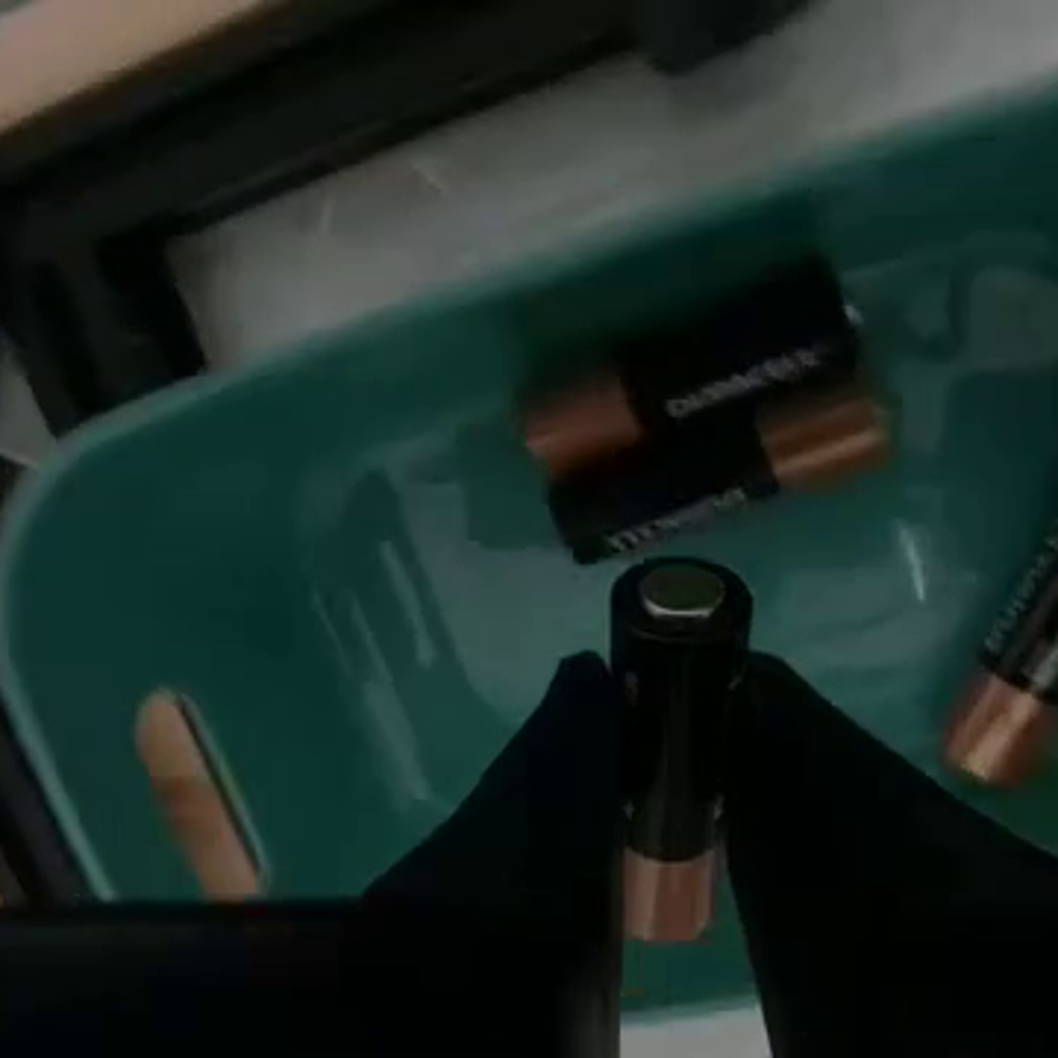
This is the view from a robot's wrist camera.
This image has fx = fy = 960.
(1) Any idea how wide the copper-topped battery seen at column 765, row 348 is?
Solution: Something like 0.6 inches.
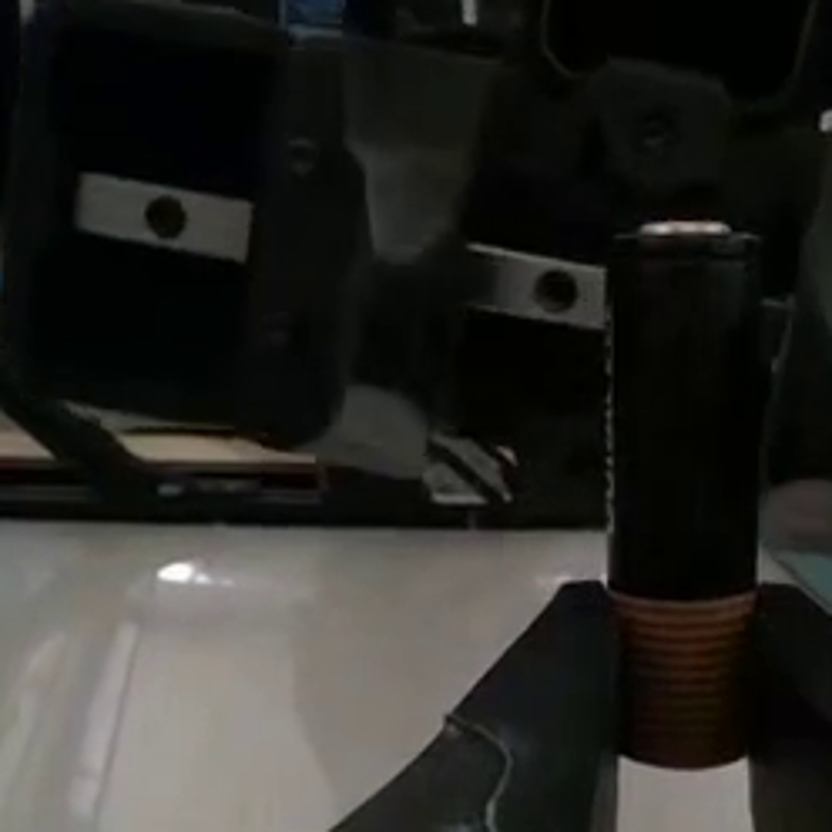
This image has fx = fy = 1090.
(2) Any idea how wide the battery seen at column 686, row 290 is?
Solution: Something like 0.5 inches.
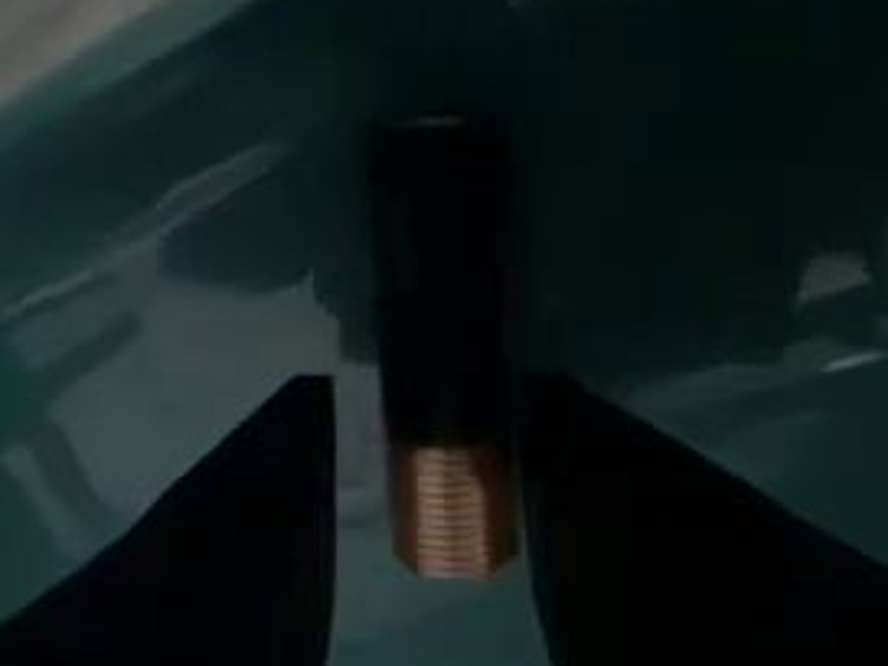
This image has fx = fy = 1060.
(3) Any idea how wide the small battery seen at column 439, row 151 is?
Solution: Something like 0.5 inches.
